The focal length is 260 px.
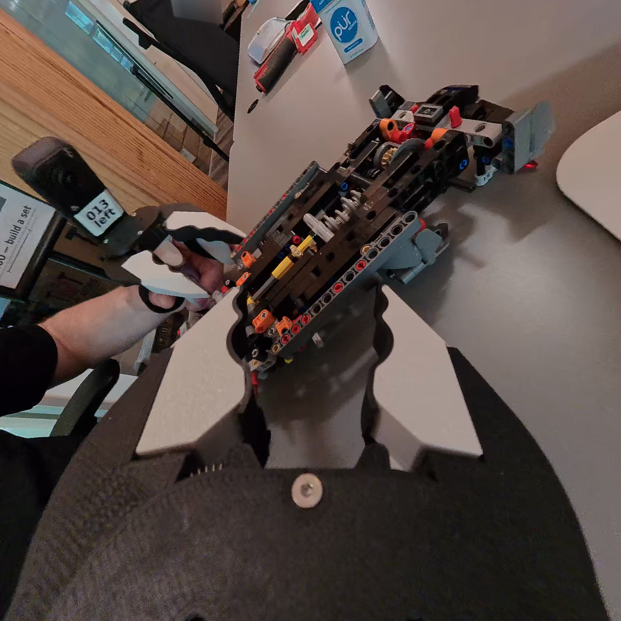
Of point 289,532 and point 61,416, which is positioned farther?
point 61,416

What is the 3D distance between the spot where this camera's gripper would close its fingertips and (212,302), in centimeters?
17.3

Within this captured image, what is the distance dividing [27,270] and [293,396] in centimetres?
73.5

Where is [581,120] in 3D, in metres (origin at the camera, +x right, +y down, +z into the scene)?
(0.154, -0.108, 0.147)

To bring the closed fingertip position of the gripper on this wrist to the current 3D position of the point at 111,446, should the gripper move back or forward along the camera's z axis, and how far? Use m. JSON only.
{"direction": "back", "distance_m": 0.092}

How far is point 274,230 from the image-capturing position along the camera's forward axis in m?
0.19

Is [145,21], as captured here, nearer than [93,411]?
No

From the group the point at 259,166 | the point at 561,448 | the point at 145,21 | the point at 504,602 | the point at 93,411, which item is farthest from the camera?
the point at 145,21

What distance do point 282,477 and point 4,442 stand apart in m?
0.39

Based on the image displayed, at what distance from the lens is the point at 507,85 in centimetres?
18.5

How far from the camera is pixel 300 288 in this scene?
0.502 ft

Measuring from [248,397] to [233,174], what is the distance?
1.611 feet

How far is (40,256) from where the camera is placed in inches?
23.04

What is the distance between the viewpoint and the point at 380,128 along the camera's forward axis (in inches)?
6.83

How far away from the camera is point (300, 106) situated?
391mm

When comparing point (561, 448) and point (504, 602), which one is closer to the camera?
point (504, 602)

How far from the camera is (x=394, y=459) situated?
6.9 centimetres

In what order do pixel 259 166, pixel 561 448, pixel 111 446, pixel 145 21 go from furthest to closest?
pixel 145 21
pixel 259 166
pixel 561 448
pixel 111 446

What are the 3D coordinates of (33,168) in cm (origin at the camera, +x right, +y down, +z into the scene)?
(-21.0, -10.7, 19.7)

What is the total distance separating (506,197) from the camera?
0.519 feet

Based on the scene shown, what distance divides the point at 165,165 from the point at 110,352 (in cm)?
39.4

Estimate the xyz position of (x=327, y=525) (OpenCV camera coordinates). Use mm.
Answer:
(3, 37, 45)

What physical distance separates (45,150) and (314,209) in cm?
21.7

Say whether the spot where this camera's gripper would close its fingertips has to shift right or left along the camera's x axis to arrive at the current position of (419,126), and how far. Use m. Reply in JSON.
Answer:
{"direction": "right", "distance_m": 0.066}

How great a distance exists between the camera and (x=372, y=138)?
0.582 ft

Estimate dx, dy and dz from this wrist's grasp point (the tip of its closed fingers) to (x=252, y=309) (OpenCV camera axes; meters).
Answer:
(-0.039, 0.014, 0.021)

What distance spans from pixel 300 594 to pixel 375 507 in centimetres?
1.7
